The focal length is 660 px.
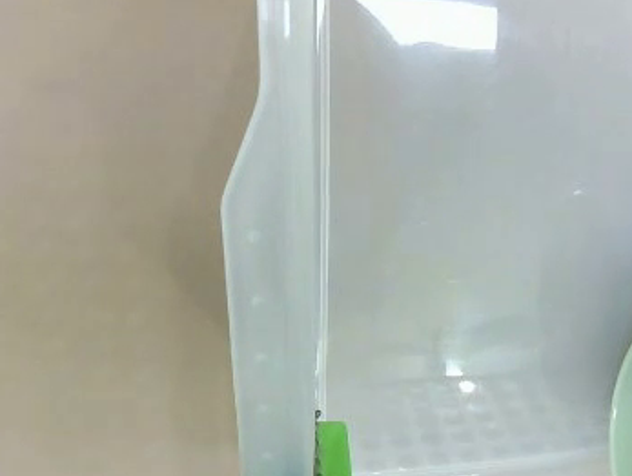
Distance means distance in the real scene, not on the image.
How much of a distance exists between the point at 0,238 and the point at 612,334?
21.8cm

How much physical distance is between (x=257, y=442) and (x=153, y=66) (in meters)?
0.120

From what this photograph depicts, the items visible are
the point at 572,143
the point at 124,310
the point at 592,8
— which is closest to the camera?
the point at 592,8

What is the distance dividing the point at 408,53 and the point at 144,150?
83mm

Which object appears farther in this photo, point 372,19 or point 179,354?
point 179,354

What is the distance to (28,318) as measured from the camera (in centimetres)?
21.9

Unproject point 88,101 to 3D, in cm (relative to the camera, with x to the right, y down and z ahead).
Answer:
(-6.7, -4.2, 18.7)

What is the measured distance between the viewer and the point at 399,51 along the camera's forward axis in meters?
0.177

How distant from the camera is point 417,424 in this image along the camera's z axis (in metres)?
0.234

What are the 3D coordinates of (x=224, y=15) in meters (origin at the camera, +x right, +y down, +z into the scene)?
(-0.025, -0.063, 0.177)

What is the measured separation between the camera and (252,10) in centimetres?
17.6

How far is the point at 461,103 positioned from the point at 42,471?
0.221 meters

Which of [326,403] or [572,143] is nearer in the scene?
[572,143]

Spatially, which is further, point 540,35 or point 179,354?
point 179,354

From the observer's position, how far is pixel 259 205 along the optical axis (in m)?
0.092

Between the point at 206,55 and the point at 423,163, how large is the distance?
0.229 ft

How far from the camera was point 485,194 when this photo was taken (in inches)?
7.69

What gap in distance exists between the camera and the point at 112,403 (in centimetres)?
23.5

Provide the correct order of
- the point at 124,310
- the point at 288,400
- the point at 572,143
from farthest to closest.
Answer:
the point at 124,310, the point at 572,143, the point at 288,400

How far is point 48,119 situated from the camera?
0.620 ft

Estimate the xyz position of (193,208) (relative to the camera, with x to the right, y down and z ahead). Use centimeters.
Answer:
(-3.8, -0.9, 20.2)

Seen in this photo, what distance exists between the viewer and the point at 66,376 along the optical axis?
0.754 ft
